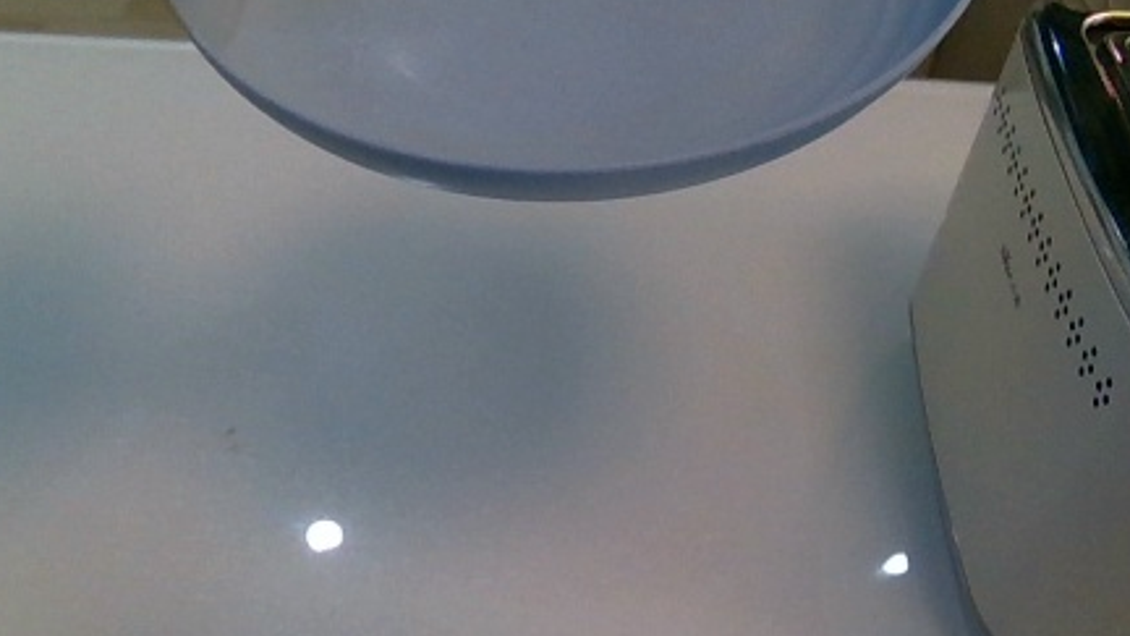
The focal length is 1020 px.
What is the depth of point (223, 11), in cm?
25.8
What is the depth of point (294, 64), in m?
0.250
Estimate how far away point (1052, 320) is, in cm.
36.1
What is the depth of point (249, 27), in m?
0.255
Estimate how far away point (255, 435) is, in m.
0.519
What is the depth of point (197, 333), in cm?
53.1
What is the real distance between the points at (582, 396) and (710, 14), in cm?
28.4
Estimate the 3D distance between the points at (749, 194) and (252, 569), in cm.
32.8
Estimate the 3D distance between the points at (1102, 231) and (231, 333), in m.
0.390
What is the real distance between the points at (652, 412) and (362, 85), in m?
0.307
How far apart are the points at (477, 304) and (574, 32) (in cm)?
32.3
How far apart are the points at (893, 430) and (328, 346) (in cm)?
29.8
